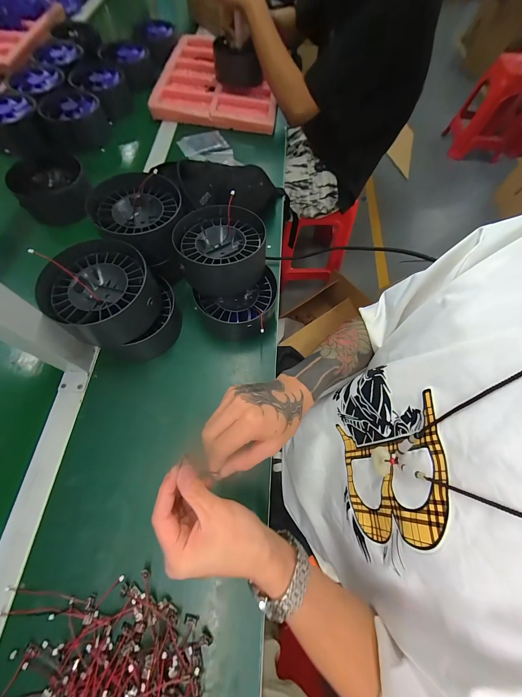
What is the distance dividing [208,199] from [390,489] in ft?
1.779

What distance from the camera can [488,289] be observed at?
8.89 inches

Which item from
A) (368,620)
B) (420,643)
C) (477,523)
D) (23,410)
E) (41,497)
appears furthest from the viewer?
(23,410)

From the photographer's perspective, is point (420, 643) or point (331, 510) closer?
point (420, 643)

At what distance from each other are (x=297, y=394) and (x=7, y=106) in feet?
3.305

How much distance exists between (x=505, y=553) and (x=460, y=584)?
1.73 inches

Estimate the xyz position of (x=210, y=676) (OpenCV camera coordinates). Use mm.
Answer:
(-57, 371, 292)

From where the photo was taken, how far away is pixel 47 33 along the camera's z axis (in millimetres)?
807

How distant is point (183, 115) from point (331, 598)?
41.20 inches

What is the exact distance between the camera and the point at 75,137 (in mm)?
651

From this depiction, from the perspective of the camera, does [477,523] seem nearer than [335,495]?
Yes

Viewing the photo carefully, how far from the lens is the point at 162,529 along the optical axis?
0.684 ft

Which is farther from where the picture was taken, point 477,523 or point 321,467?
point 321,467

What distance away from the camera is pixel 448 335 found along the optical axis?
0.233 m

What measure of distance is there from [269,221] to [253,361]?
14.98 inches

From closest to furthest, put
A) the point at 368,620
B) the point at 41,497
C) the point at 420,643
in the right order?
the point at 420,643
the point at 368,620
the point at 41,497

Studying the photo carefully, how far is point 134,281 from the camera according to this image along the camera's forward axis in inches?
14.24

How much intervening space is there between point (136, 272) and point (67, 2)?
5.528 feet

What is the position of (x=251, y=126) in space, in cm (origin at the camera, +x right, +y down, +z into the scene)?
(-2.6, -60.1, 70.9)

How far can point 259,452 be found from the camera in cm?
25.3

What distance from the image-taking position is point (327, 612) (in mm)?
253

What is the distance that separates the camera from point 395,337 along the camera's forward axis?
1.079ft

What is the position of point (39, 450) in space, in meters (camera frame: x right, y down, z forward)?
(-0.320, 0.148, 0.375)
